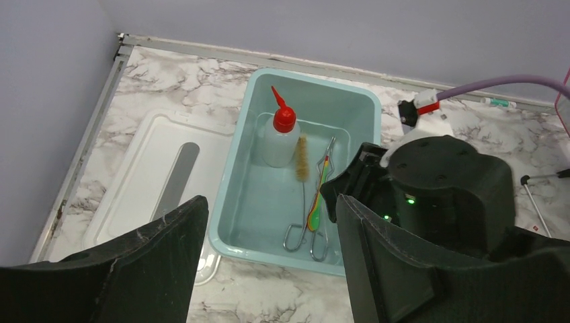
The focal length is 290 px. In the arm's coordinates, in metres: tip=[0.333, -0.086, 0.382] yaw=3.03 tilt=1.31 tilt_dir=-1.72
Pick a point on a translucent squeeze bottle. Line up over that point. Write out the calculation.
Translucent squeeze bottle: at (279, 138)
Spot straight below the gripper: (253, 258)
Gap right in the image ≈ 0.033 m
Gap up in the image ≈ 0.187 m
Image right, in the arm's axes = (cos(yaw), sin(yaw)) = (cos(3.03), sin(3.03)) = (-0.994, 0.111)
Image up, in the arm's axes = (-sin(yaw), cos(yaw)) = (-0.111, -0.994)
Move = gap right * image right + gap up * image up = 0.033 * (-0.994, 0.111) + 0.187 * (-0.111, -0.994) = (-0.054, -0.182) m
Goal = tip + move = (0.333, -0.086) + (-0.054, -0.182) = (0.279, -0.268) m
Length of the move = sqrt((-0.054)^2 + (-0.182)^2) = 0.190 m
Lined up already (within 0.02 m)? 0.190 >= 0.02, so no
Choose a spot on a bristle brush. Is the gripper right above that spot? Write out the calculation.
Bristle brush: at (302, 159)
Spot straight below the gripper: (253, 258)
Gap right in the image ≈ 0.088 m
Gap up in the image ≈ 0.196 m
Image right, in the arm's axes = (cos(yaw), sin(yaw)) = (cos(3.03), sin(3.03)) = (-0.994, 0.111)
Image up, in the arm's axes = (-sin(yaw), cos(yaw)) = (-0.111, -0.994)
Move = gap right * image right + gap up * image up = 0.088 * (-0.994, 0.111) + 0.196 * (-0.111, -0.994) = (-0.109, -0.185) m
Goal = tip + move = (0.333, -0.086) + (-0.109, -0.185) = (0.224, -0.271) m
Length of the move = sqrt((-0.109)^2 + (-0.185)^2) = 0.215 m
Lined up (within 0.02 m)? 0.215 >= 0.02, so no
